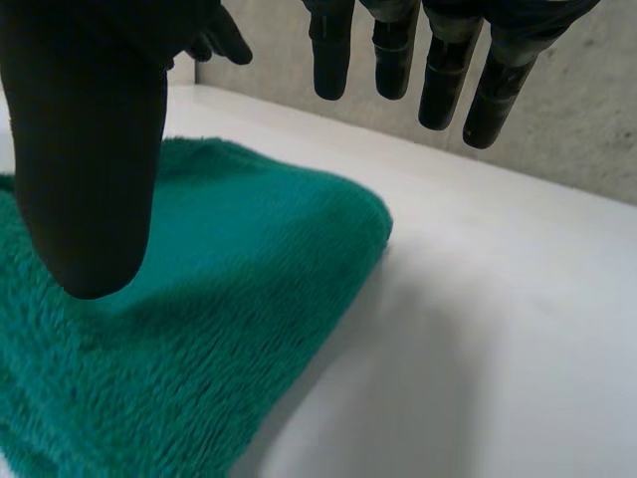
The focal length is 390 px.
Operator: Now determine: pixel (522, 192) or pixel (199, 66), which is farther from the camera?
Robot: pixel (199, 66)
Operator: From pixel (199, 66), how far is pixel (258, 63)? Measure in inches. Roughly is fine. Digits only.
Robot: 7
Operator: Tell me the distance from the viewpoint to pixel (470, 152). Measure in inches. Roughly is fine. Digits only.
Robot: 23
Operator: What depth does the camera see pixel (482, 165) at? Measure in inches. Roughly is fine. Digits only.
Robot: 22
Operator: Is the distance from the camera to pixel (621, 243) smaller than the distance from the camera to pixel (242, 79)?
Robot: yes
